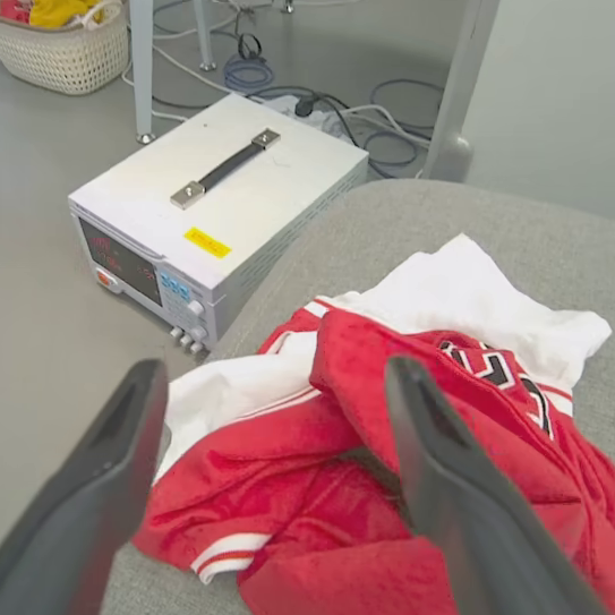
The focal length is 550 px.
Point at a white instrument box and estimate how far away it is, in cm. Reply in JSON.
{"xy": [221, 208], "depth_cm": 69.5}
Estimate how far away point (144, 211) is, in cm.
69.4
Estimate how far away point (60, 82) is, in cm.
114.0
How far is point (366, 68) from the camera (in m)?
1.28
